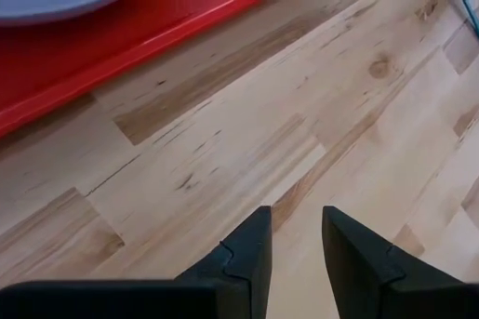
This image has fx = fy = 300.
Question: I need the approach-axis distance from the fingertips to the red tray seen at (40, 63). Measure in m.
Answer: 0.09 metres

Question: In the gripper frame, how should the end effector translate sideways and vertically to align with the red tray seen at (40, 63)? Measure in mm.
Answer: left 147 millimetres and up 54 millimetres

